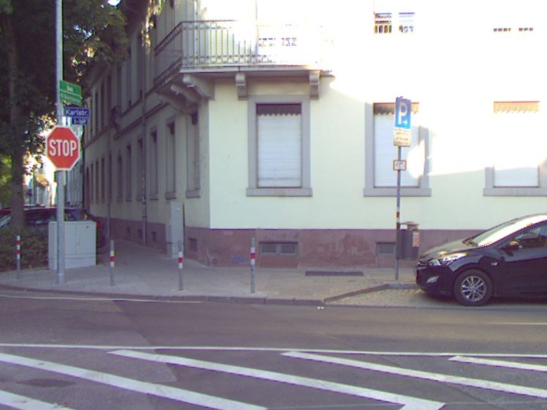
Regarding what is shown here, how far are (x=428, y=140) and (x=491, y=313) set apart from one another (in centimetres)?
678

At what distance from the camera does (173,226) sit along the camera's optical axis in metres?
20.3

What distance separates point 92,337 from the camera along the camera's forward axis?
9088 millimetres

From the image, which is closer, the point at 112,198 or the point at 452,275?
the point at 452,275

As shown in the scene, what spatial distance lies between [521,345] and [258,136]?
33.8 ft

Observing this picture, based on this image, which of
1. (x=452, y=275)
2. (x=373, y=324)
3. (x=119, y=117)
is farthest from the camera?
(x=119, y=117)

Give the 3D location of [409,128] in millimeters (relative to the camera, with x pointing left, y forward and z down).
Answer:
(-3083, 17897, -1688)

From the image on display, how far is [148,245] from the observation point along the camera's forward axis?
24.6 metres

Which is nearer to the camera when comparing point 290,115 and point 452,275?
point 452,275

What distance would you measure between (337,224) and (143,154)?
10.0m

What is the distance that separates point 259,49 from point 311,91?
1561 millimetres

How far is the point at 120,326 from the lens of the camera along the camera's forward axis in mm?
9901

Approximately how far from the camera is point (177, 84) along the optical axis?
18470mm

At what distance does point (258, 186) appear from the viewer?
17.9 meters

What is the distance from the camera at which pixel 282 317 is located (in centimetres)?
1102

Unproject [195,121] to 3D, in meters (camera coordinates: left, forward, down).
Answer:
(2.05, 20.04, -2.06)

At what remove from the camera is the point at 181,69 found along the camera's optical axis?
56.4 feet

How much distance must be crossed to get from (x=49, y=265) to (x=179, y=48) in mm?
6546

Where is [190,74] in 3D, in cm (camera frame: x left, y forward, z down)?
(187, 1732, -280)

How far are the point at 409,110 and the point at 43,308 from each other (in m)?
8.12

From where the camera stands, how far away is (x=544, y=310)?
12.1 meters

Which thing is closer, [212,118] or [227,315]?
[227,315]

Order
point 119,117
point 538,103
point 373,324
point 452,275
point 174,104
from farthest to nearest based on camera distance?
1. point 119,117
2. point 174,104
3. point 538,103
4. point 452,275
5. point 373,324
